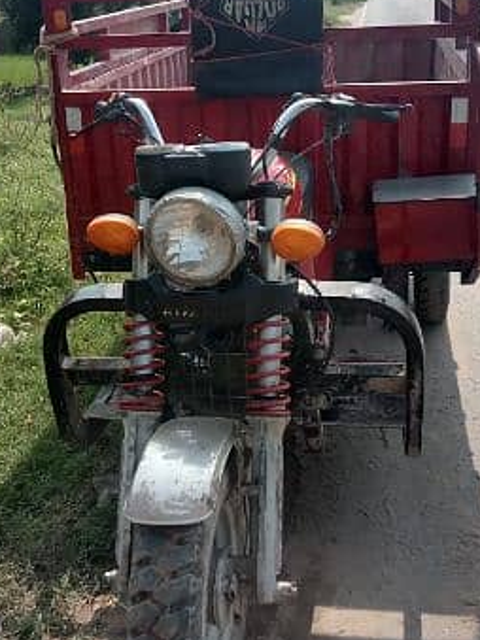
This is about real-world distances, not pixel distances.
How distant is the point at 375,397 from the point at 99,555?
3.63 ft

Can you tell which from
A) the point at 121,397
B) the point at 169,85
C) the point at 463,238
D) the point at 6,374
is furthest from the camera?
the point at 169,85

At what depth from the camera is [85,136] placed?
13.9 feet

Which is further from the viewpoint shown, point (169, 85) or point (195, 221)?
point (169, 85)

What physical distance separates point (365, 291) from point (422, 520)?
42.5 inches

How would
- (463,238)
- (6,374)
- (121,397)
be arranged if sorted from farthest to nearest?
(6,374) > (463,238) > (121,397)

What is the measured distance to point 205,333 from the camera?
9.73 ft

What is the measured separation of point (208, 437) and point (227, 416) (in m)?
0.28

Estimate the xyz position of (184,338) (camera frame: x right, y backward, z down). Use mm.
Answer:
(-166, -2977, 55)

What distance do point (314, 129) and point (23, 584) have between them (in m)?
2.17

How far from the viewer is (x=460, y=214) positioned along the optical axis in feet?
12.9

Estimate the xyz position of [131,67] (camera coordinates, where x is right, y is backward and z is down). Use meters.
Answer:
(-0.58, -5.29, -1.36)

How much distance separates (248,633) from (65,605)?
2.00 ft

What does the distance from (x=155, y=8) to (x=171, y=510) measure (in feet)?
16.1

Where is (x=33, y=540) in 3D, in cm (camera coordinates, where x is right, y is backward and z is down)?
(-74, -361, 79)

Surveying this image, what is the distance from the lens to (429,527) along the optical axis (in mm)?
3713

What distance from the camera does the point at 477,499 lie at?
387cm

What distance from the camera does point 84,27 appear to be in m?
4.62

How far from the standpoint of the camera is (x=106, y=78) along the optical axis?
15.9 ft

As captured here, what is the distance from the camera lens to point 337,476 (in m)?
4.07

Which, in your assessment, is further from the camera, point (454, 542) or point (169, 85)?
point (169, 85)

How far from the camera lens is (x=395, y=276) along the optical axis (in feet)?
13.9
